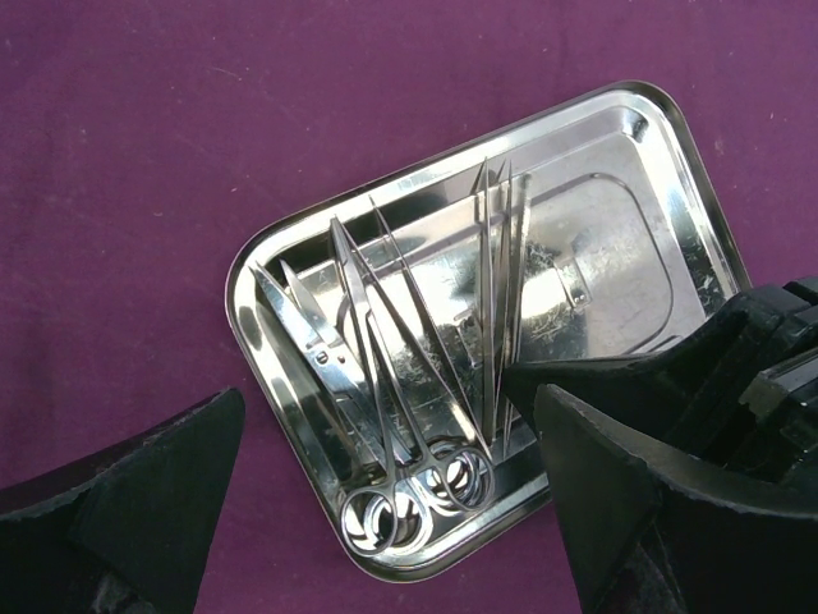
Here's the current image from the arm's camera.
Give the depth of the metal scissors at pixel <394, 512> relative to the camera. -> ~21.7 cm
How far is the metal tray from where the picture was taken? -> ~25.8 cm
